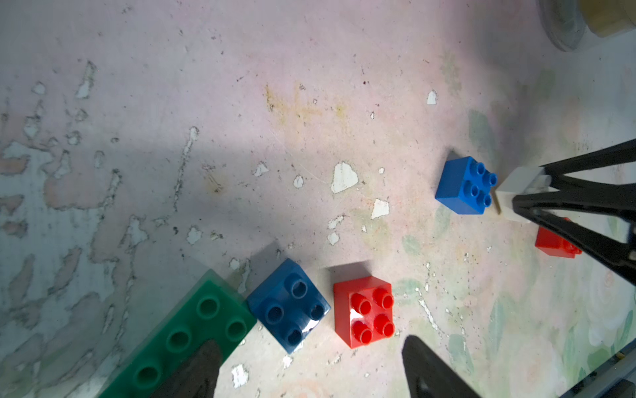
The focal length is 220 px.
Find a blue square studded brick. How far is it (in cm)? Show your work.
Pixel: (288, 304)
Edge pixels: (265, 280), (312, 328)
Size in pixels = sqrt((312 - 265)^2 + (328 - 280)^2) = 67 px
Physical size ≈ 3.4 cm
Depth = focal length * physical size / size in pixels = 220 * 3.4 / 67 = 11.2 cm
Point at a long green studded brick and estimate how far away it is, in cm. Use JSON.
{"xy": [208, 315], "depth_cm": 9.5}
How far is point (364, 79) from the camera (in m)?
0.148
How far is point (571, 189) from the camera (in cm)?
15.9
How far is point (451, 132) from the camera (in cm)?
18.0
